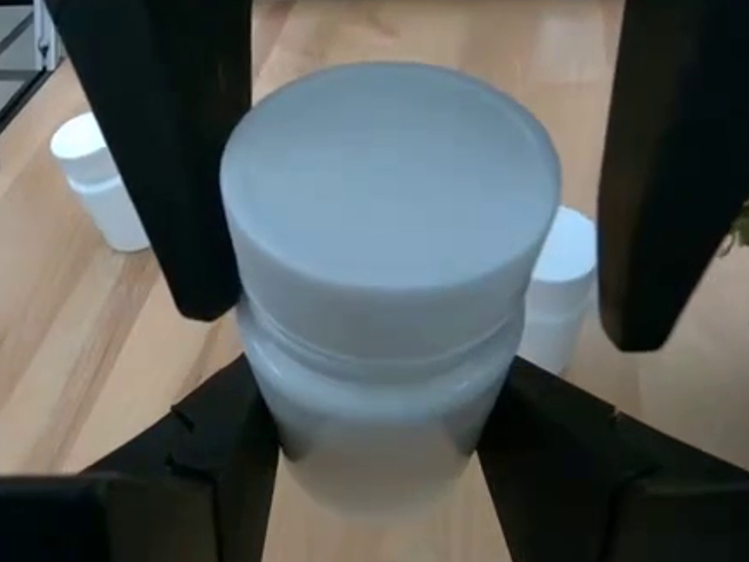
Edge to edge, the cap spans 3.2cm.
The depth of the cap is 5.6cm.
